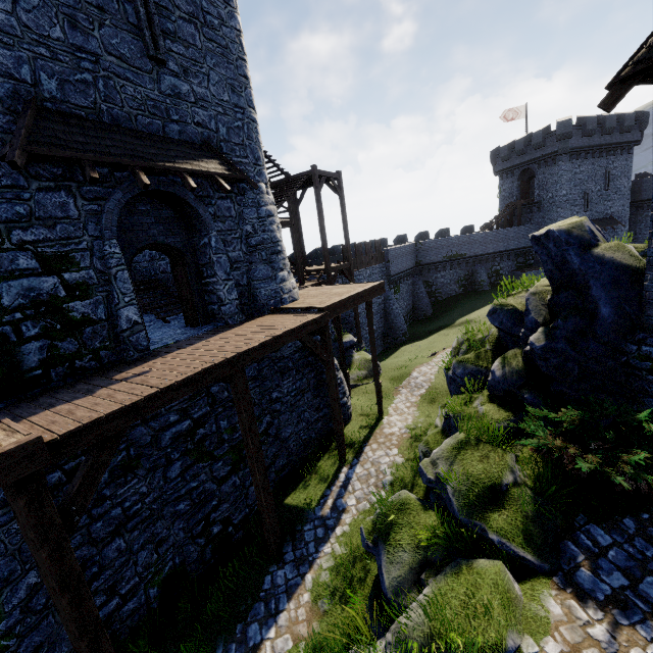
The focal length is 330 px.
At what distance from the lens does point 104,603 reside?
689cm

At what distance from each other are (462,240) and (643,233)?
81.7 ft

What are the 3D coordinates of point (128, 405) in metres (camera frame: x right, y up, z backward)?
(-3.34, -1.33, -5.50)

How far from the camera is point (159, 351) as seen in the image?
8.76 m

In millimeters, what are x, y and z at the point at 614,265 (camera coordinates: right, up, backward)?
(7069, 1489, -8008)

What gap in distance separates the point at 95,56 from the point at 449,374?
43.3 feet

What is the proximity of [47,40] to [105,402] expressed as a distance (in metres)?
7.73

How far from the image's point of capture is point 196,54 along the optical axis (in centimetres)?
988

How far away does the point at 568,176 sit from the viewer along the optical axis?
36188mm

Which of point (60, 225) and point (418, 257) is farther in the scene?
point (418, 257)

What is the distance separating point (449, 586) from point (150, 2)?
14.8m

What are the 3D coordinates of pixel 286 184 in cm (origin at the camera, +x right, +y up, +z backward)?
(-238, 841, -1930)

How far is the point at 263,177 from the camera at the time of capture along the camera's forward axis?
12328 mm

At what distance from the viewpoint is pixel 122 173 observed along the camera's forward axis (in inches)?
321

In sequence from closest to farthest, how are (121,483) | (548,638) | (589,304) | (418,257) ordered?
(548,638) < (121,483) < (589,304) < (418,257)

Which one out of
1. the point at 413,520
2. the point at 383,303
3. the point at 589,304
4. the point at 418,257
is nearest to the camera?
the point at 413,520

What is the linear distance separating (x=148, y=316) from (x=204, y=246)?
6964 mm

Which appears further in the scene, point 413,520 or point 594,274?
point 594,274

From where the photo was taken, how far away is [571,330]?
8016 mm

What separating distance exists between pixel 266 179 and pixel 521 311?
398 inches

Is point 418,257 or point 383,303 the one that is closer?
point 383,303

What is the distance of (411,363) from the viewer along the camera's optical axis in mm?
21500

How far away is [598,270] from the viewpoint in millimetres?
8141
